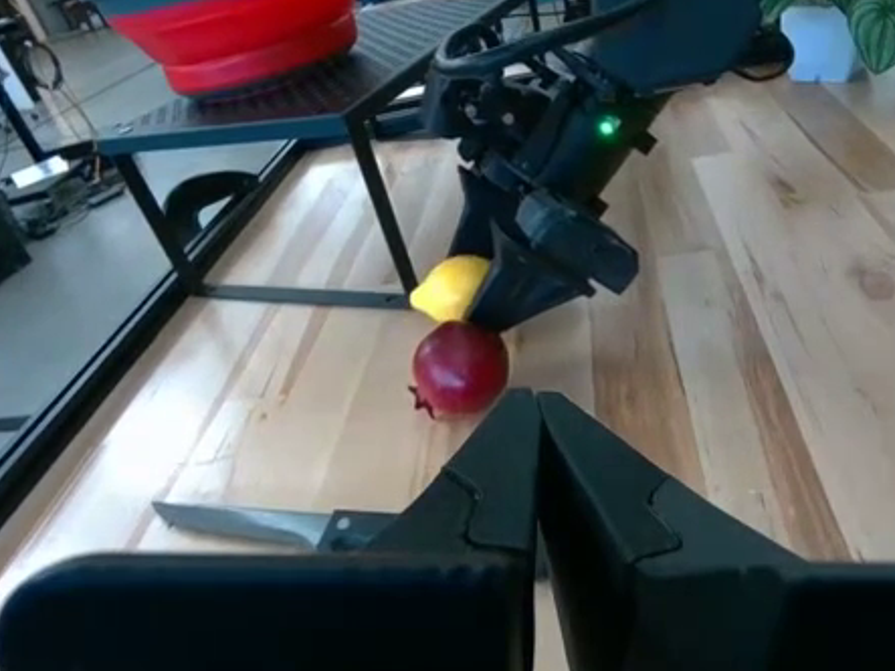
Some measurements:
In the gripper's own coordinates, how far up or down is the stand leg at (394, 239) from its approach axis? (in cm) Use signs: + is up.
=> -3.8
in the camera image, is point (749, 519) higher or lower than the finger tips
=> Lower.
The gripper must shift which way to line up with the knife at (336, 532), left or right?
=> left
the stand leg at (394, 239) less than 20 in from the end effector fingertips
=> Yes.
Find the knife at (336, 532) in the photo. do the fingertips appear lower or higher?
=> Higher.
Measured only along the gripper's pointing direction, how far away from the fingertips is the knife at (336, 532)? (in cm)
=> 13.9
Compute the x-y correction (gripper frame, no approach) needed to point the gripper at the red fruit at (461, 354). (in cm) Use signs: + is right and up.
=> [-1.8, -7.0]
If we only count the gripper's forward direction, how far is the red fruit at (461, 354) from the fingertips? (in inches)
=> 7.8
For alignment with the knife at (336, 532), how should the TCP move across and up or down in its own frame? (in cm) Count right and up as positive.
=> [-7.2, -12.9]
